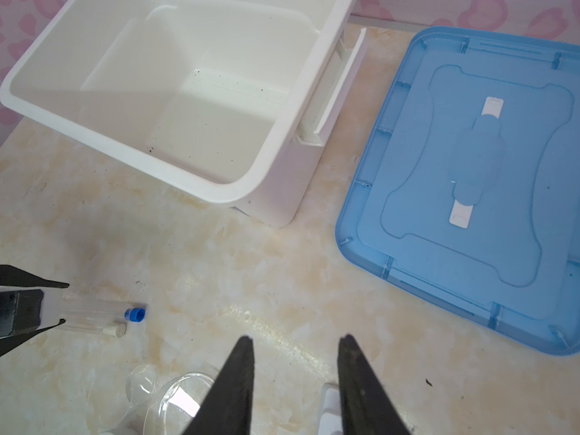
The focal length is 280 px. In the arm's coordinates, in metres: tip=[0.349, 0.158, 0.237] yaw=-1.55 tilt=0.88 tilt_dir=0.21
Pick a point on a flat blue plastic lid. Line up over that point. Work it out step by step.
Flat blue plastic lid: pixel (498, 181)
Going straight down, the gripper lands at: (337, 328)
Offset right in the picture: about 0.189 m
Offset up in the picture: about 0.140 m
Picture right, in the arm's axes = (cos(yaw), sin(yaw)) = (cos(-1.55), sin(-1.55)) = (0.021, -1.000)
Picture up, in the arm's axes = (-sin(yaw), cos(yaw)) = (1.000, 0.021)
Move = offset right * picture right + offset up * picture up = 0.189 * (0.021, -1.000) + 0.140 * (1.000, 0.021) = (0.144, -0.186) m
New position = tip + move = (0.349, 0.158) + (0.144, -0.186) = (0.493, -0.028) m
Length of the move = sqrt(0.144^2 + (-0.186)^2) = 0.235 m
Lined up before the move (within 0.02 m)? 0.235 >= 0.02, so no
